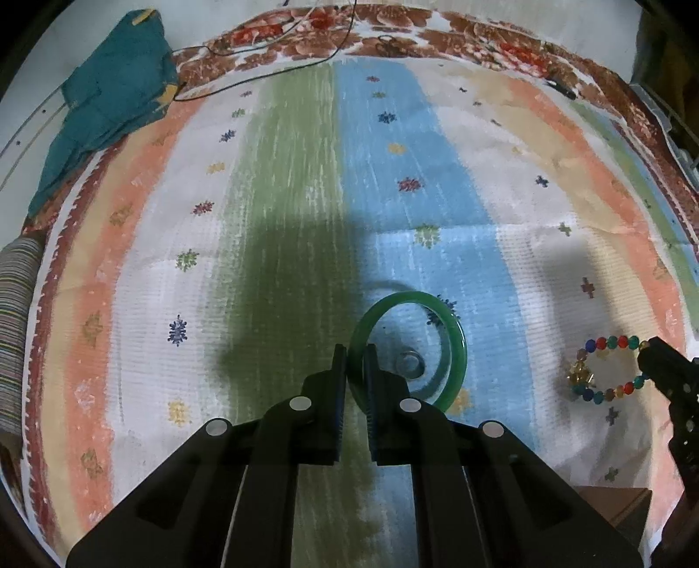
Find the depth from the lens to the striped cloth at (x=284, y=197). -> 8.3 inches
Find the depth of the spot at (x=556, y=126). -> 10.8 inches
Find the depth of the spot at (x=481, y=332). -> 6.3 inches
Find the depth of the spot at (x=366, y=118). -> 10.2 inches
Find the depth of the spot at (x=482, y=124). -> 10.0 inches
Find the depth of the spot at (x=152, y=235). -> 7.9 inches
